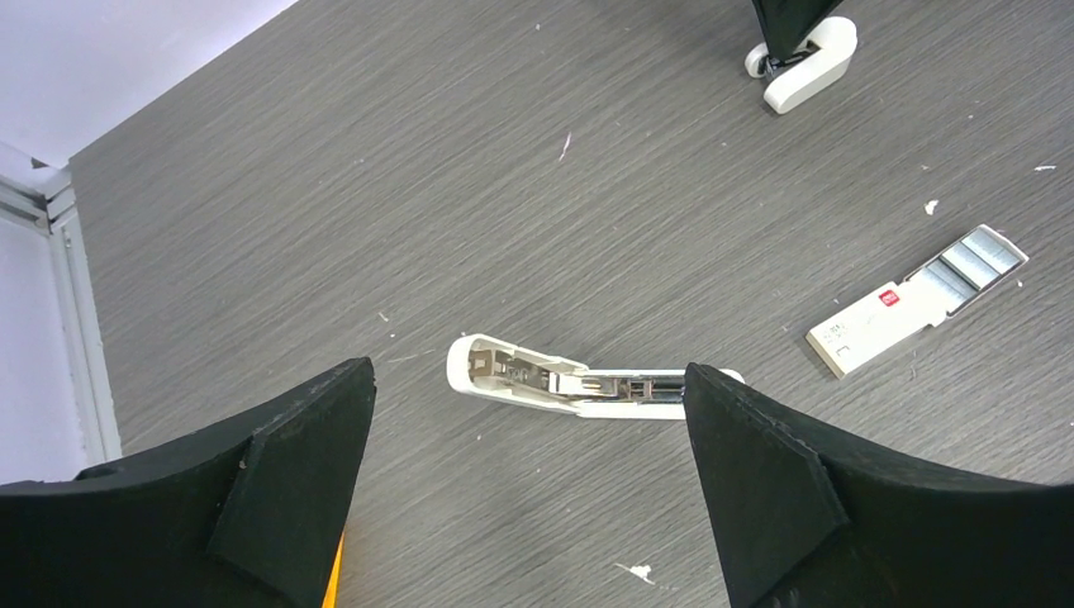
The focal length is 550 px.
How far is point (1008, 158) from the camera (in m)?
0.328
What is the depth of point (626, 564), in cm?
31.5
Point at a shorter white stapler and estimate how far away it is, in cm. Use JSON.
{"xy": [809, 70], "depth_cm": 35.5}
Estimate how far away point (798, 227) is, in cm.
34.8
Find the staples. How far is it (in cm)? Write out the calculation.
Location: (915, 294)
Edges: (823, 359), (1010, 243)
Size in the image = √((1010 - 823)² + (359 - 243)²) = 220 px
True size ≈ 12.1 cm
Distance from the camera = focal length × true size / size in the image = 550 × 12.1 / 220 = 30.2 cm
